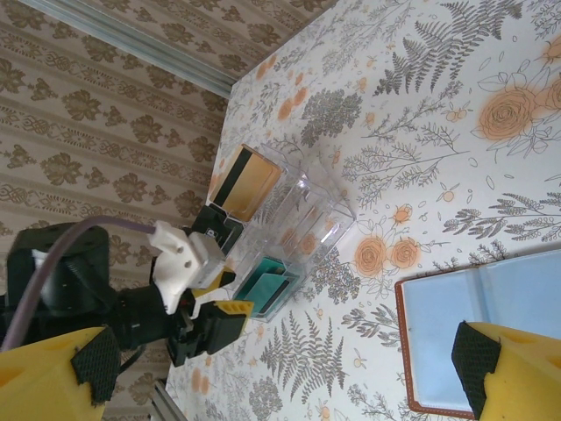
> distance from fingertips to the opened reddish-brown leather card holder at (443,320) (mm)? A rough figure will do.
214
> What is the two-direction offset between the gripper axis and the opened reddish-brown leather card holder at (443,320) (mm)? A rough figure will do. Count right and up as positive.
[123, -116]
